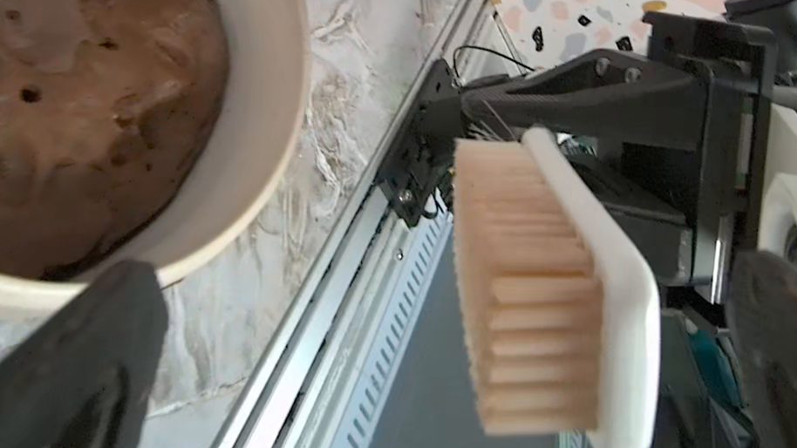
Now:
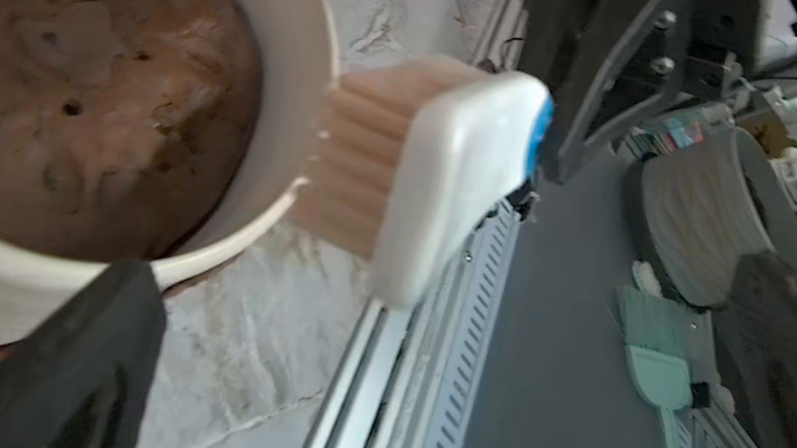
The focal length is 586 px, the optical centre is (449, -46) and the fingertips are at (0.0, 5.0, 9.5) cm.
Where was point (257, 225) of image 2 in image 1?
[225, 237]
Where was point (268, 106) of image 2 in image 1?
[231, 105]
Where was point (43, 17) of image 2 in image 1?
out of view
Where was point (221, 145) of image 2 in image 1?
[179, 141]
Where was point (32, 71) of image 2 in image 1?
out of view
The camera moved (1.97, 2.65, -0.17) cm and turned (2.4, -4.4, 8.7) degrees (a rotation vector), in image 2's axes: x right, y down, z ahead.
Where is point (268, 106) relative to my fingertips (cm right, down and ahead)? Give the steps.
In image 1: (231, 105)
Lens distortion: small
Corrected for the turn = (231, 105) rotated by (-2.4, 4.4, -8.7) degrees = (305, 155)
Disparity in y = 155 - 106 = 49 px
Pixels from centre = 155 - (-46) = 201 px
Depth = (focal length * move down - pixels from centre * move ahead) / disparity = (586 * 2.65 - 201 * (-0.17)) / 49 = (1552.9 - (-34.17)) / 49 = 1587.07 / 49 = 32.4 cm
Right of the camera: about -10.1 cm
Down from the camera: about 7.8 cm
Offset = (right, down, depth) - fingertips = (-10.1, 7.8, 32.4) - (0.0, 5.0, 9.5) = (-10.1, 2.8, 22.9) cm
Between the fingers? no
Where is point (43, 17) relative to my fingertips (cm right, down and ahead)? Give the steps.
In image 1: out of view, so can't triangulate
Estimated depth: about 26.4 cm
Right of the camera = (x - centre x) * depth / focal length = (43 - 449) * 26.4 / 586 = -18.3 cm
Down from the camera = (y - centre y) * depth / focal length = (17 - (-46)) * 26.4 / 586 = 2.8 cm
Offset = (right, down, depth) - fingertips = (-18.3, 2.8, 26.4) - (0.0, 5.0, 9.5) = (-18.3, -2.2, 16.9) cm
Between the fingers? no
